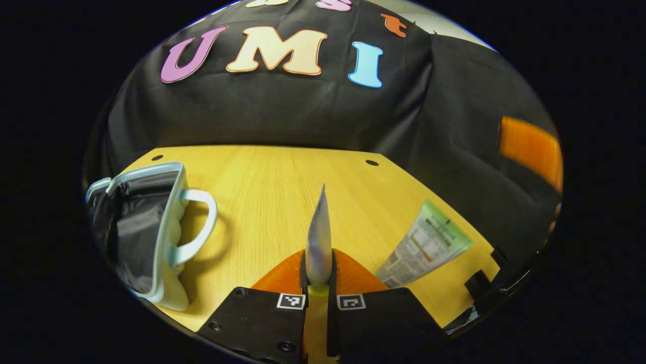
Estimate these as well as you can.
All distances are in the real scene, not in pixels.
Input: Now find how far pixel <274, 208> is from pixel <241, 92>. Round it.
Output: 48 cm.
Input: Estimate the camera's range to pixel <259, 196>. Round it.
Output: 31 cm.
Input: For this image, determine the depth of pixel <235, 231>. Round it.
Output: 21 cm.
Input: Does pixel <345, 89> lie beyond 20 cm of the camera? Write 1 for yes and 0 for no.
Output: 1
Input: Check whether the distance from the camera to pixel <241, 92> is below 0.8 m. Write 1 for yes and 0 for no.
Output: 1
